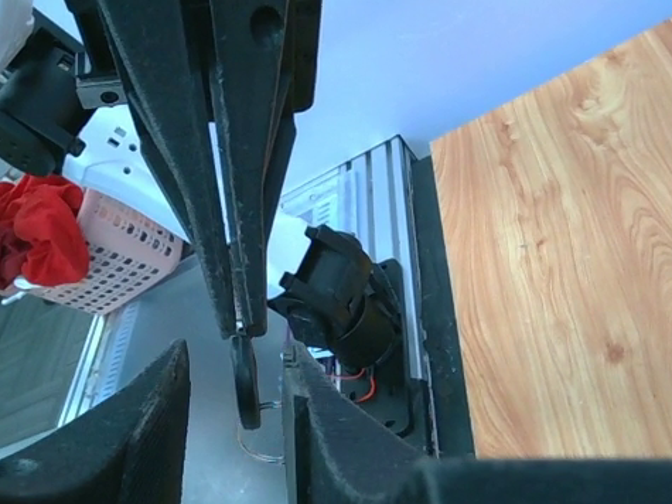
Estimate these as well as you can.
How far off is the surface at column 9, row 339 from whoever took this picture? I'd estimate 134.0 inches.
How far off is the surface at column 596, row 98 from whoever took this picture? I'd estimate 25.2 inches.
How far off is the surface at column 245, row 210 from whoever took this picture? I'd estimate 6.2 inches.
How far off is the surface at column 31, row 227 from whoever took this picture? I'd estimate 28.9 inches.
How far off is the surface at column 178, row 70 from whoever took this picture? I'd estimate 5.7 inches.
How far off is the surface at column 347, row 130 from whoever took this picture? I'd estimate 31.5 inches.
